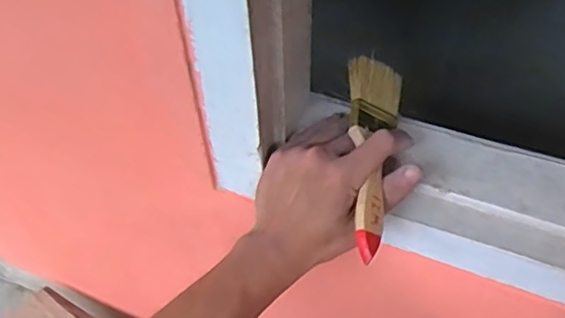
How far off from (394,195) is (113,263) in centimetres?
77.5

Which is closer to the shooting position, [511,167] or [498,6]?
[511,167]

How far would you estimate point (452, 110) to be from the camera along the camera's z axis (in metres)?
1.298

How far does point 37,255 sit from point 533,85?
1161mm

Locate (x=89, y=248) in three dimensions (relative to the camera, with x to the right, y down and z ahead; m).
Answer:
(-0.356, 0.164, 1.041)

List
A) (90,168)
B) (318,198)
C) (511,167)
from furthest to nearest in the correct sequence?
(90,168)
(511,167)
(318,198)

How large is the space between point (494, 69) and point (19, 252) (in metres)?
1.115

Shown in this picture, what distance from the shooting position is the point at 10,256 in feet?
3.147

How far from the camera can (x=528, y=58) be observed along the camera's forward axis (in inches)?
54.86

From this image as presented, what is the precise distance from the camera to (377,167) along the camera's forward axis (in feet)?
1.398

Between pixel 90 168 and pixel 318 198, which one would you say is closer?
pixel 318 198

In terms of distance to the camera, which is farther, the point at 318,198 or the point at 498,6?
the point at 498,6

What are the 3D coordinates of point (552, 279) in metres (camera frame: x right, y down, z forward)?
(0.203, 0.090, 0.426)

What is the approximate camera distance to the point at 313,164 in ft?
1.385

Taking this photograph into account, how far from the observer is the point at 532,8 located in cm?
149.0

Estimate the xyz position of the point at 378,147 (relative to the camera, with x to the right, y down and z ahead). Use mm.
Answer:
(71, -9, 419)

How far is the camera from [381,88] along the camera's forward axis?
1.526 feet

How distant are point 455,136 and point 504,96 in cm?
96.8

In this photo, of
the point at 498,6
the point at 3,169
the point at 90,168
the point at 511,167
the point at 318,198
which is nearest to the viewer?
the point at 318,198

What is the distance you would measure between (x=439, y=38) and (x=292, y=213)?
41.24 inches

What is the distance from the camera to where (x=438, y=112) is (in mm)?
1282

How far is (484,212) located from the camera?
444 millimetres

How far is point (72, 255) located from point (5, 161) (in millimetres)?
231
